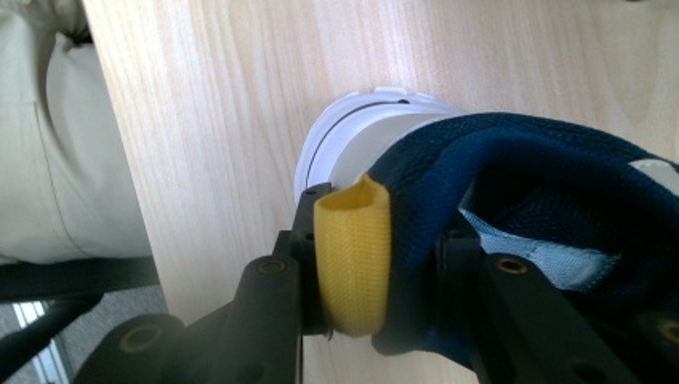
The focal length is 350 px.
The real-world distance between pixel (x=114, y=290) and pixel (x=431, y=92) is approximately 14.7 inches.
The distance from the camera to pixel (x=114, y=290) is 14.2 inches.
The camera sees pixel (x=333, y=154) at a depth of 5.9 inches.
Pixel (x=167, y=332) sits 2.4 inches from the camera.
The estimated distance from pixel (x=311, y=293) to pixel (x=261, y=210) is 4.1 inches.
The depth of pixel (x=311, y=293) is 3.0 inches.
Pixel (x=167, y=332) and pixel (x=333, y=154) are 4.0 inches apart.
